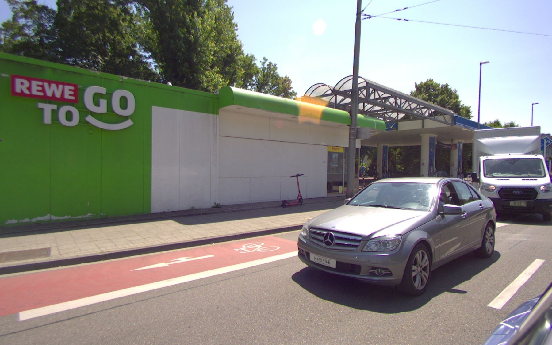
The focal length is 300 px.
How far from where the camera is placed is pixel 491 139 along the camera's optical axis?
40.9 feet

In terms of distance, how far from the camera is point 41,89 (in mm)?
6994

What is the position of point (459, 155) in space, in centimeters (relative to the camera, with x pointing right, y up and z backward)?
(2005, 178, -3411)

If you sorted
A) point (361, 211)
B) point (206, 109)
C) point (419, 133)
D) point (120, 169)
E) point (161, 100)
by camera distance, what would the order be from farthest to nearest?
point (419, 133) > point (206, 109) > point (161, 100) > point (120, 169) > point (361, 211)

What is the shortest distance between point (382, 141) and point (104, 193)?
36998 mm

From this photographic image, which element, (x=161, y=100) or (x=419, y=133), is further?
(x=419, y=133)

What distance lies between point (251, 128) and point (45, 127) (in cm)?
639

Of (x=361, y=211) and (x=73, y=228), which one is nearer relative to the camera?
(x=361, y=211)

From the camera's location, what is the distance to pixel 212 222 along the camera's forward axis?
8.17m

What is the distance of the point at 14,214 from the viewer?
6.81m

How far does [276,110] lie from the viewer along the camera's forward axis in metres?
10.9

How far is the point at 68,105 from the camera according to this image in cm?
736

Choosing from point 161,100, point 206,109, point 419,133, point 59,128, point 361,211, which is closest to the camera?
point 361,211

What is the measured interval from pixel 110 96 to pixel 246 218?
4.96m

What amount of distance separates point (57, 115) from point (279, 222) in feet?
20.6

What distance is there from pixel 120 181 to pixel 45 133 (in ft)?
6.72

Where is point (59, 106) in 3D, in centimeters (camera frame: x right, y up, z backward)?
(-533, 157, -733)

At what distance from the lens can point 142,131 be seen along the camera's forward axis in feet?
28.4

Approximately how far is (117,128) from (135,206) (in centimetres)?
215

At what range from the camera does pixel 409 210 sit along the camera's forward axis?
4128mm

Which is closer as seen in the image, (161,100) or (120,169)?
(120,169)

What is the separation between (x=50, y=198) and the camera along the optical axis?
23.8ft

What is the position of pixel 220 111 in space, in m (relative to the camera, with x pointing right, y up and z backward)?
(-1.95, 2.06, -10.63)
